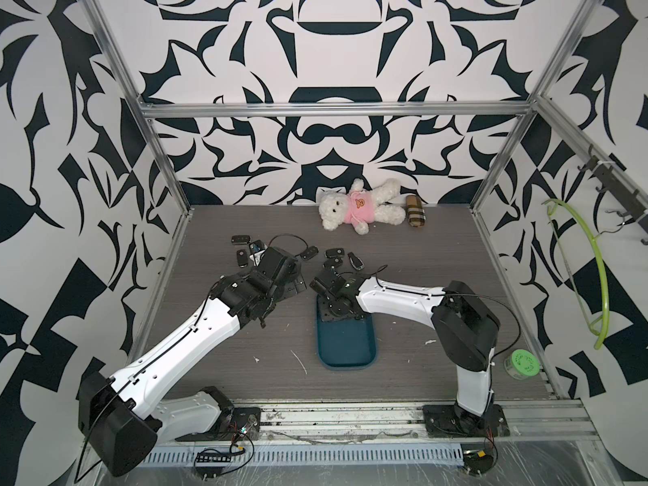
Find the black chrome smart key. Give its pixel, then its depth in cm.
(355, 261), 105.1 cm
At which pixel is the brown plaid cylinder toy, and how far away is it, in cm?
(416, 214), 115.0 cm
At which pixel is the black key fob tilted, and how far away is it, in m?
(308, 253), 1.063 m
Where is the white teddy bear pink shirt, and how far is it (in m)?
(361, 207), 1.114 m
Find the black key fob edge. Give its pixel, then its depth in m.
(330, 253), 1.059 m
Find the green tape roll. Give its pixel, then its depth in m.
(521, 364), 0.805 m
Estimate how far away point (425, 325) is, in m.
0.543
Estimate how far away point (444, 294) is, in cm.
53.1
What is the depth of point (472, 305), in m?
0.520
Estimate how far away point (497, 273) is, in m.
1.073
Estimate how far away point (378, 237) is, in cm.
113.5
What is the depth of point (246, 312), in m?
0.505
